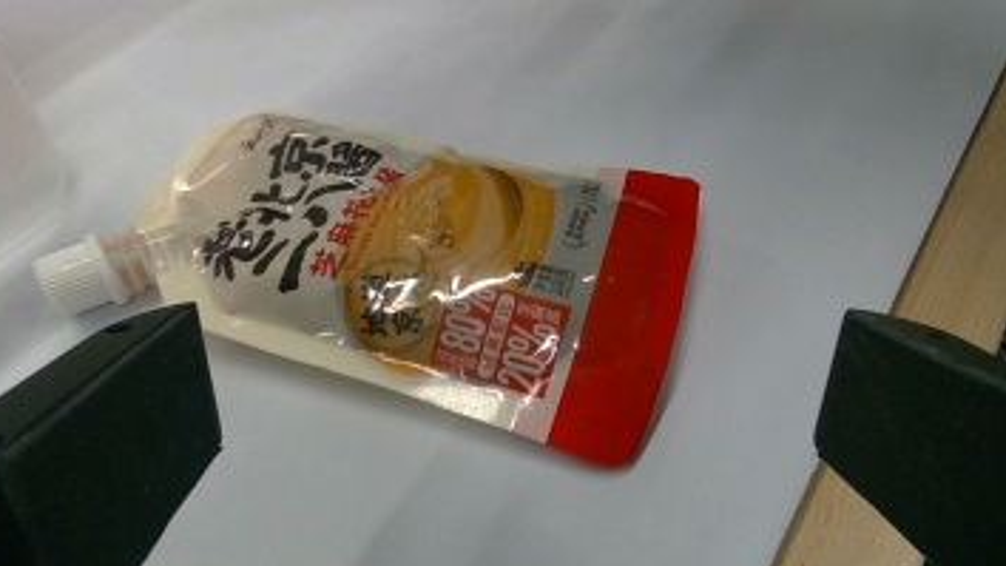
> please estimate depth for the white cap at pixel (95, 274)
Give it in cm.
16.4 cm
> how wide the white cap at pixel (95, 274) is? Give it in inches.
0.6 in
